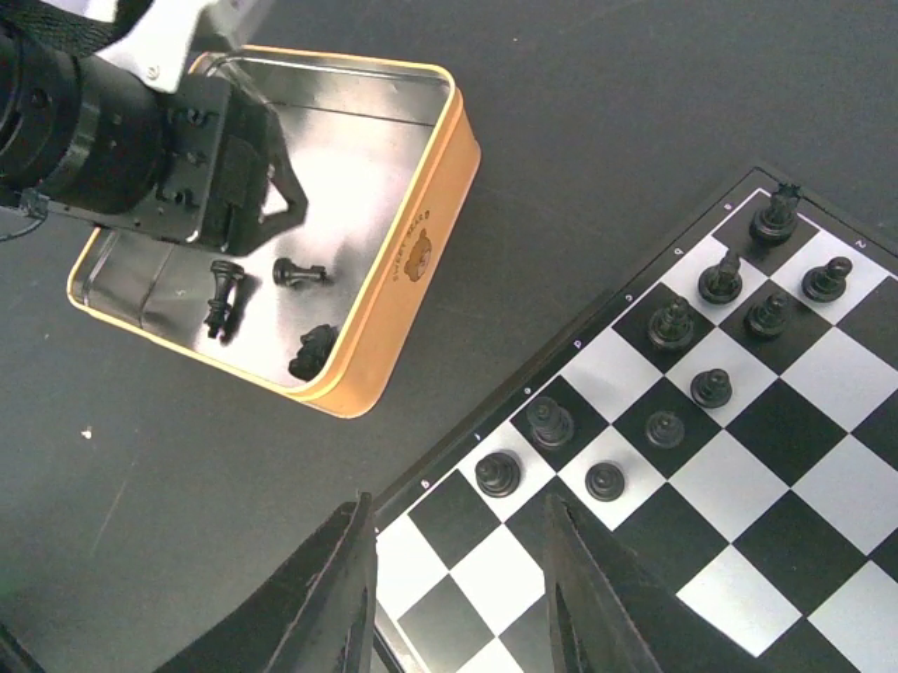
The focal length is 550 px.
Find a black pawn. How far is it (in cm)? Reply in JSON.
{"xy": [824, 283], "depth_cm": 22.2}
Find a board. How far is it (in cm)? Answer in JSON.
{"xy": [762, 519], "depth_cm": 20.8}
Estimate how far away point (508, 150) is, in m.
0.32
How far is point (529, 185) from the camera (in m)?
0.30
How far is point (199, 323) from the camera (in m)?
0.34
